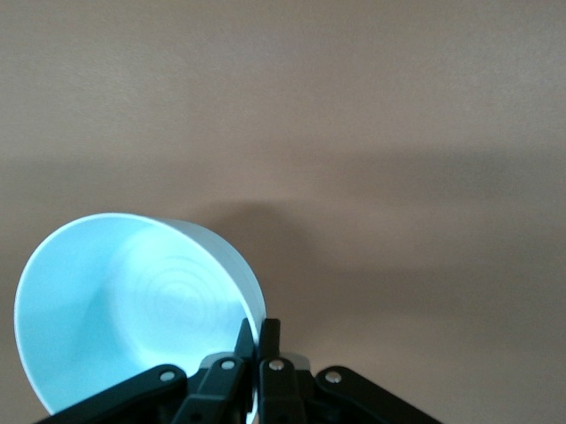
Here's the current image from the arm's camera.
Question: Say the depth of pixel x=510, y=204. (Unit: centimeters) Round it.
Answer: ~22 cm.

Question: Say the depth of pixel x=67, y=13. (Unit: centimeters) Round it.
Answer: ~21 cm.

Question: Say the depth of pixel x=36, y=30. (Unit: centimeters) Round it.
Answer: ~21 cm.

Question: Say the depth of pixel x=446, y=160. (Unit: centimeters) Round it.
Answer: ~21 cm.

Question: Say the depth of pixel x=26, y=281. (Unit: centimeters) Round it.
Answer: ~15 cm.

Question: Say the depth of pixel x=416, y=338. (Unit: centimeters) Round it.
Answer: ~24 cm.

